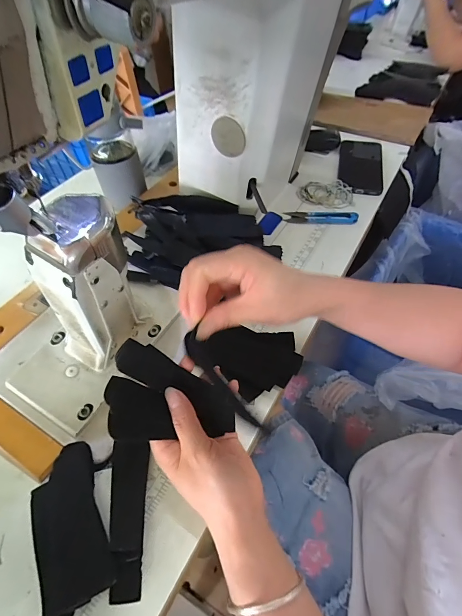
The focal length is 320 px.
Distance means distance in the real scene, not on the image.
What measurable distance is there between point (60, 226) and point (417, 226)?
0.838m

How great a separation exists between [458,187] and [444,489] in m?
0.820

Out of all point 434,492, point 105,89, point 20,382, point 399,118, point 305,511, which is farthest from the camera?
point 399,118

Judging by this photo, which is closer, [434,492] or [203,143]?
[434,492]

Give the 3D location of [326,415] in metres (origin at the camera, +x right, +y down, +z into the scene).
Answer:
(0.170, 0.191, 0.574)

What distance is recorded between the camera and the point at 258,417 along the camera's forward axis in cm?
33.8

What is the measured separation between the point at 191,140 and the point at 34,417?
0.377 metres

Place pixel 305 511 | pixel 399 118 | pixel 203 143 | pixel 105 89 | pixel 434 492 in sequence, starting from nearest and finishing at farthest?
pixel 105 89
pixel 434 492
pixel 305 511
pixel 203 143
pixel 399 118

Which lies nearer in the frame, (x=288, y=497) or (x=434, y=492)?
(x=434, y=492)

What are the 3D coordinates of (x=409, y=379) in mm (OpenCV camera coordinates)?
(298, 119, 536)

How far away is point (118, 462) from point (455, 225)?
88.0 centimetres

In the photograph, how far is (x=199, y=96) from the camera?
0.375 metres

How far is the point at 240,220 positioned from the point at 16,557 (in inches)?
17.04

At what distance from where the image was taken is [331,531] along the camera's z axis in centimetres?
36.5

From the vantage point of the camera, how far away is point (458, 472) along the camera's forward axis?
0.954 ft

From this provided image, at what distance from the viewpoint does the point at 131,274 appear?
42.0 centimetres

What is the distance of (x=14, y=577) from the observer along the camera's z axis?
0.265 meters

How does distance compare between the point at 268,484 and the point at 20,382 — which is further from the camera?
the point at 268,484

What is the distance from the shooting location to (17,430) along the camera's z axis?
32.3 cm

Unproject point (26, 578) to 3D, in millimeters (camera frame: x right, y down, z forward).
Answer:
(-168, 222, 264)

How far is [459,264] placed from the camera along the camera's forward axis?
797mm

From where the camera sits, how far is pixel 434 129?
35.84 inches

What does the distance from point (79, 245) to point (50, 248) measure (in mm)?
22
